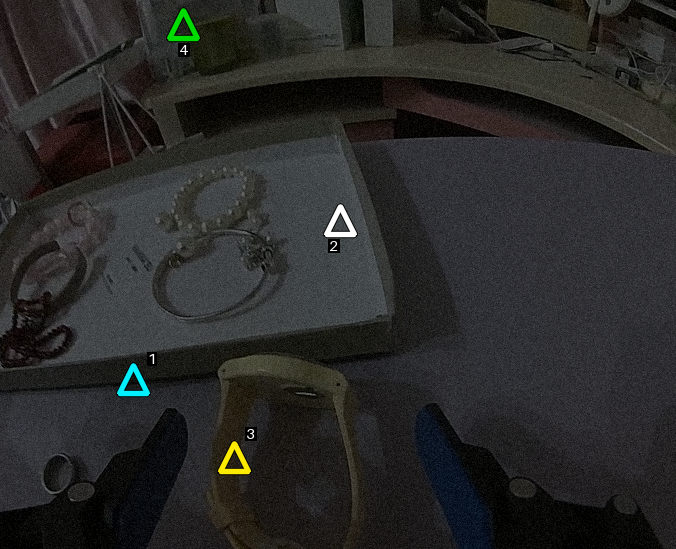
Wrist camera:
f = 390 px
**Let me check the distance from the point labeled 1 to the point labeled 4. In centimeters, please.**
About 60.6cm

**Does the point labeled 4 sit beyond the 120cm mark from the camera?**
No

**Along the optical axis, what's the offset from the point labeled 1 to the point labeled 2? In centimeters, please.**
About 7.3cm

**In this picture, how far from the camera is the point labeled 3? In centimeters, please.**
About 12.3cm

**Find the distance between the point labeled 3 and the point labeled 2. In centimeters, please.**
About 14.8cm

